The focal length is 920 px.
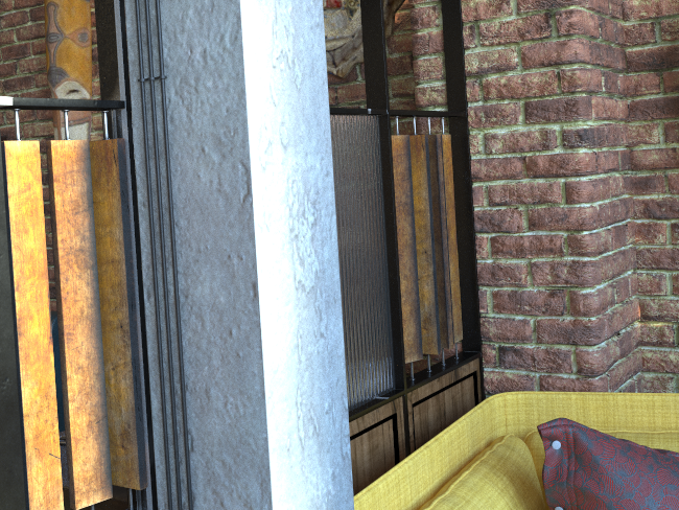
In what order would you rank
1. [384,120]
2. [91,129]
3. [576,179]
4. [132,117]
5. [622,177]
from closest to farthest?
[132,117] < [384,120] < [576,179] < [622,177] < [91,129]

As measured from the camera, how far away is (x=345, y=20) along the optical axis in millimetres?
2761

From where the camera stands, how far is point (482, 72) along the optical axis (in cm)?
222

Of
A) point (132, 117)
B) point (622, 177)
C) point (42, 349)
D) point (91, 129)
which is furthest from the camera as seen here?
point (91, 129)

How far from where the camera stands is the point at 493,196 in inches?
88.4

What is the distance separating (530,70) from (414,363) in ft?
3.41

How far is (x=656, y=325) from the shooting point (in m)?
2.44

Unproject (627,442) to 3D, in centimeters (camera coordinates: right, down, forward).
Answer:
(55, 35, 179)

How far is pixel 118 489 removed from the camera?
5.86 feet

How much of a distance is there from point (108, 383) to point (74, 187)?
29cm

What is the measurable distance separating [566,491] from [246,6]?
43.3 inches

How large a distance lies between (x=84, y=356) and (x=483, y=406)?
1.09 metres

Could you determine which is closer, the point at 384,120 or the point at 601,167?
the point at 384,120

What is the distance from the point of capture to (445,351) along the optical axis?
2.37 m

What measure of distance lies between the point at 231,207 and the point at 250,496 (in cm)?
38

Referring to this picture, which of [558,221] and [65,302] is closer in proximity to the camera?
[65,302]

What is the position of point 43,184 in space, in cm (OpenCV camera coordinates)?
(-119, -28, 368)

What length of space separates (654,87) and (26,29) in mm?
2481

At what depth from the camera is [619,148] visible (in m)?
2.38

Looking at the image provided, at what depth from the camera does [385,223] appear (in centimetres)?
196

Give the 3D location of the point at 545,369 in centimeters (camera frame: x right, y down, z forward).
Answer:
(49, 27, 223)

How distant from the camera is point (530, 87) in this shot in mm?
2162
